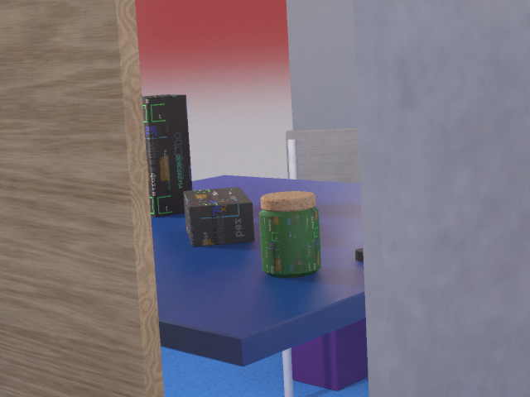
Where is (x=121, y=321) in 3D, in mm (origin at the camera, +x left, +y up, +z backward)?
(122, -105, -813)

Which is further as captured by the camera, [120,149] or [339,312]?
[339,312]

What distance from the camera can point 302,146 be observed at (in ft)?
10.887

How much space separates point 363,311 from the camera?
1047 millimetres

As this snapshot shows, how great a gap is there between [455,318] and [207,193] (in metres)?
0.667

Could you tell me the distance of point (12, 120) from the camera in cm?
87.8

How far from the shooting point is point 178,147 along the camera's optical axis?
162.3 centimetres

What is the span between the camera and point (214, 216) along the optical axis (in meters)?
1.345

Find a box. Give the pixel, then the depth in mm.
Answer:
[167, 152], 1613 mm

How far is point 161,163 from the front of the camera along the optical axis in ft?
5.278

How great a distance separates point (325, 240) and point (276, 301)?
32.7cm

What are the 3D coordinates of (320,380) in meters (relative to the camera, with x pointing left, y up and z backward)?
(-0.188, -0.613, -3.206)

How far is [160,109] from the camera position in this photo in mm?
1598

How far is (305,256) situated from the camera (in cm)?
112.4

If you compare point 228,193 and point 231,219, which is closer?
point 231,219

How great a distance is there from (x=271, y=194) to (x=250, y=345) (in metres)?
0.283

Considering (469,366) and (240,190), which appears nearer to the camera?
(469,366)
